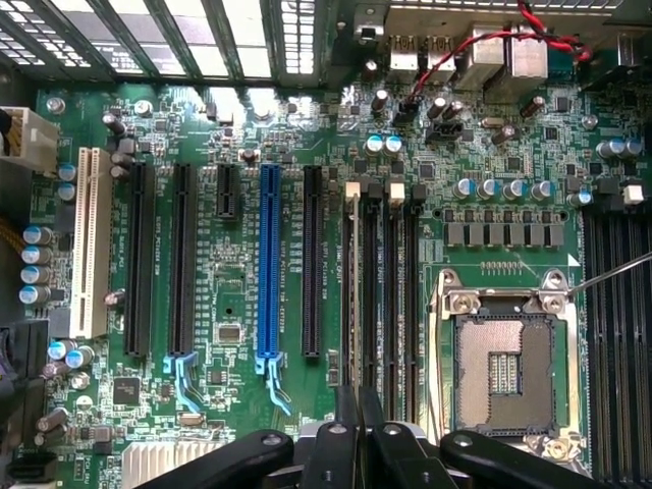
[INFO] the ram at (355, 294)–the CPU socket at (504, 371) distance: 84 millimeters
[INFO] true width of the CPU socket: 50 millimeters
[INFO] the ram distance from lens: 194 millimeters
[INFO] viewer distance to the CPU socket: 198 millimeters
